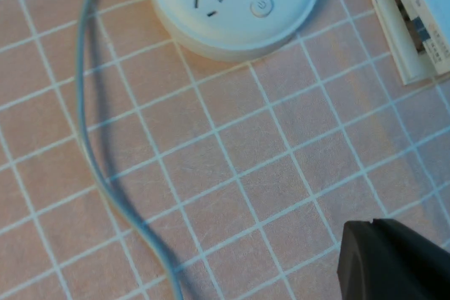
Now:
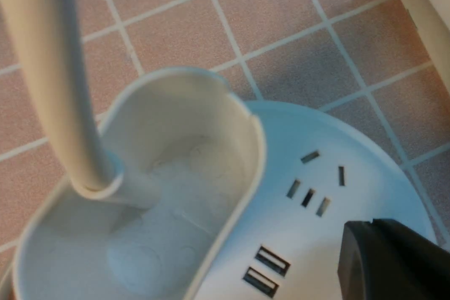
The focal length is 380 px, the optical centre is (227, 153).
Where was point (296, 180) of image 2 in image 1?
out of view
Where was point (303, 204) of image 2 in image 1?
out of view
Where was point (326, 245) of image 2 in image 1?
out of view
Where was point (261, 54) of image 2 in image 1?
out of view
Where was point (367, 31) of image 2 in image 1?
out of view
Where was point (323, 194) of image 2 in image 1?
out of view
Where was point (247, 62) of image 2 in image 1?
out of view
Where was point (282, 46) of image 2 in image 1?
out of view
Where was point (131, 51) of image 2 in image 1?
out of view
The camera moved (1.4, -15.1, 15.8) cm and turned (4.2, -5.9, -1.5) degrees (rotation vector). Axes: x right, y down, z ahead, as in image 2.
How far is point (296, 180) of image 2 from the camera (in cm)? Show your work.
In image 1: out of view, so can't triangulate
Estimated depth ≈ 15.1 cm
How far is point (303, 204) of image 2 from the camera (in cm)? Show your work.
In image 1: out of view, so can't triangulate
Estimated depth ≈ 14.9 cm
